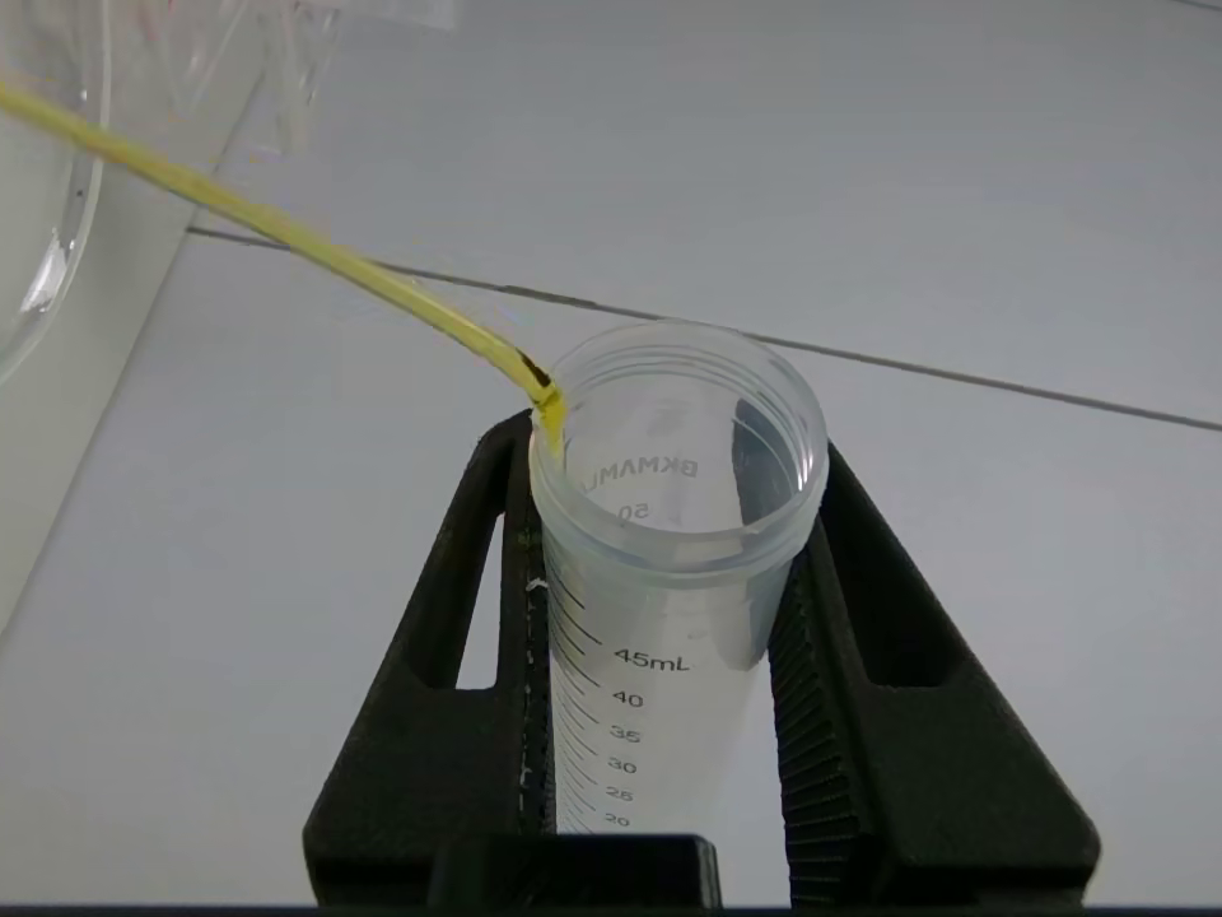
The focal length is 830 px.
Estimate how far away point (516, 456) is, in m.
0.161
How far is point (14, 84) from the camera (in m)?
0.247
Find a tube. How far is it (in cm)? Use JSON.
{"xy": [651, 637], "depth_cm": 13.7}
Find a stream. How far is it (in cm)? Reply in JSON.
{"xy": [205, 198], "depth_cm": 37.3}
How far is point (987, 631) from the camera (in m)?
0.355
